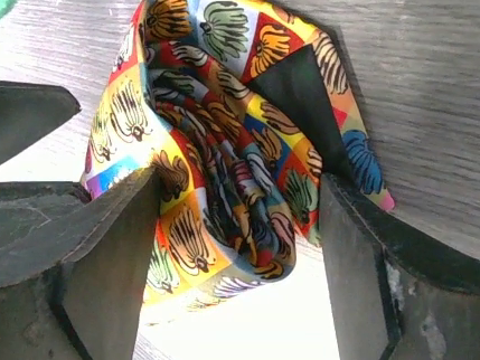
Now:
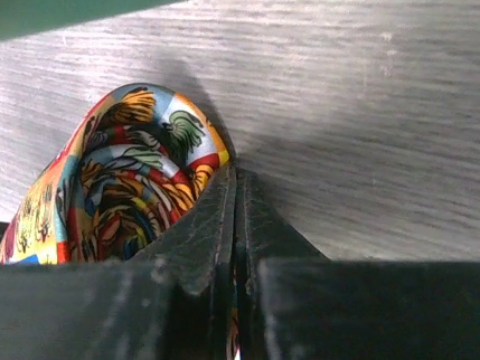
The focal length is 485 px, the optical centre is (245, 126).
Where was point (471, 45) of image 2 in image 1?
[475, 9]
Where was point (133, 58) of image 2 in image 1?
hidden
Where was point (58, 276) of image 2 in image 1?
on the gripper
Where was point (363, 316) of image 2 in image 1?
on the gripper
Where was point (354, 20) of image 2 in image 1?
out of view
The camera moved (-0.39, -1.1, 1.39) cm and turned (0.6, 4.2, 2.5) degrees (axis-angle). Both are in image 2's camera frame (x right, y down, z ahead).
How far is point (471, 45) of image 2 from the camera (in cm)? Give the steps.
Same point in image 1: (475, 9)
Lens distortion: small
Without the rotation = (475, 9) rotated by (-0.6, -4.2, -2.5) degrees = (427, 9)
Parallax in x = 427 - 471 = -44 px
Pixels from centre = 427 - 245 = 182 px
Depth = (focal length · move right - pixels from centre · move ahead) / parallax = (485 · (-0.39) - 182 · 1.39) / (-44) = (-189.15 - 252.98) / (-44) = -442.13 / (-44) = 10.0 cm
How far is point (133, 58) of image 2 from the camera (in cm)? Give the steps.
Same point in image 1: hidden, so can't triangulate
Depth by eye ≈ 17.2 cm
